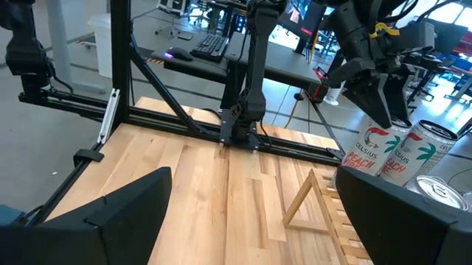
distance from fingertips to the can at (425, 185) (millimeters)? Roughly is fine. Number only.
290

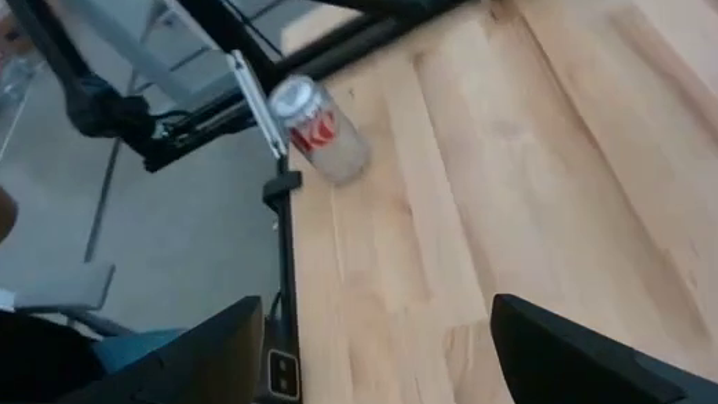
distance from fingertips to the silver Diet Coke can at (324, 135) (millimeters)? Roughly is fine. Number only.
389

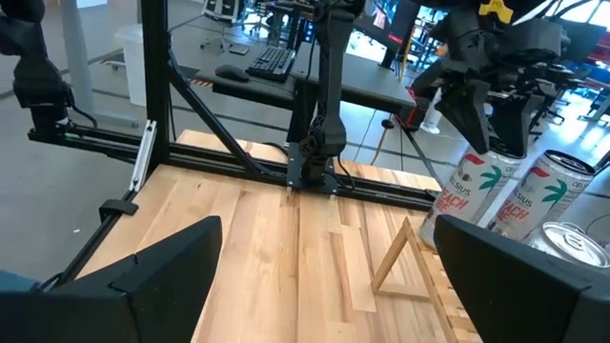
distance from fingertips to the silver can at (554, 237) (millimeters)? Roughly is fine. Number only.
287

